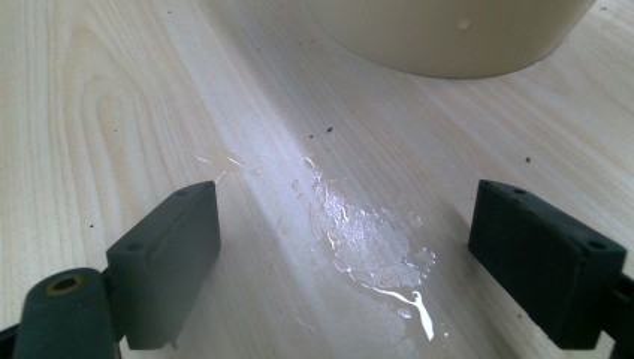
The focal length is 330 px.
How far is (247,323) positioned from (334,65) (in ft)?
0.352

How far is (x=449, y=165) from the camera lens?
11.7cm

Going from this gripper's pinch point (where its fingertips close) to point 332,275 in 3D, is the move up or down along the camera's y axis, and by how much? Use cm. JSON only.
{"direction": "down", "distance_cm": 2.3}

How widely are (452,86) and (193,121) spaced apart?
0.107 metres

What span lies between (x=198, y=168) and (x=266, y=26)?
0.081 m

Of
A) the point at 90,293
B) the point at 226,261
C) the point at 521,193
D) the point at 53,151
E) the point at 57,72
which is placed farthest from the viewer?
the point at 57,72

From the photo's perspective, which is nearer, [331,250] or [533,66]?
[331,250]

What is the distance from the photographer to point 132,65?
0.143 m

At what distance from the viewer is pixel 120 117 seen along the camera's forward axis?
129 mm

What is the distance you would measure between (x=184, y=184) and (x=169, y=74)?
5.7 cm

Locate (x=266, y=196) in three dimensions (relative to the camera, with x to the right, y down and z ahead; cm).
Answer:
(-1.7, 0.6, 11.2)

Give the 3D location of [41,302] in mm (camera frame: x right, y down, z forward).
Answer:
(-43, 19, 51)

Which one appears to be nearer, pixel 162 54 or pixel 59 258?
pixel 59 258

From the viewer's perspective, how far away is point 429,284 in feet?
0.318

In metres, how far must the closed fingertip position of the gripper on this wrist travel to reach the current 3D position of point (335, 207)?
0.005

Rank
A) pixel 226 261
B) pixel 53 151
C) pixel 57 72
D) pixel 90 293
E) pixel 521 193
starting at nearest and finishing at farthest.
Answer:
pixel 90 293, pixel 521 193, pixel 226 261, pixel 53 151, pixel 57 72

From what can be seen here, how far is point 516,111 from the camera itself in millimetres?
128

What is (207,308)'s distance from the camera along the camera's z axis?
0.094m

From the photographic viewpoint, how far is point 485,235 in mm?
83

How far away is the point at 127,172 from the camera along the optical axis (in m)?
0.117

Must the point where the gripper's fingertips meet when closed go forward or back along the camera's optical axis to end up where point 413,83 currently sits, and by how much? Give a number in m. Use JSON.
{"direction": "forward", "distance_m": 0.024}

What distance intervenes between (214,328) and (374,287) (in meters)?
0.048

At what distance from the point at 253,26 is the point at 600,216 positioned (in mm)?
158

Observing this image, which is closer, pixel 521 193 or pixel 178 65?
pixel 521 193

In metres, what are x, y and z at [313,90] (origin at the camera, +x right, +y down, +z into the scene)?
(-0.001, -0.037, 0.135)

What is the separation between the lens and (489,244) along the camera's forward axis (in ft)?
0.266

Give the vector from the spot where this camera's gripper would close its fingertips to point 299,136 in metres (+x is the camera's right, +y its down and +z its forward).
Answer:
(-0.015, -0.022, 0.011)
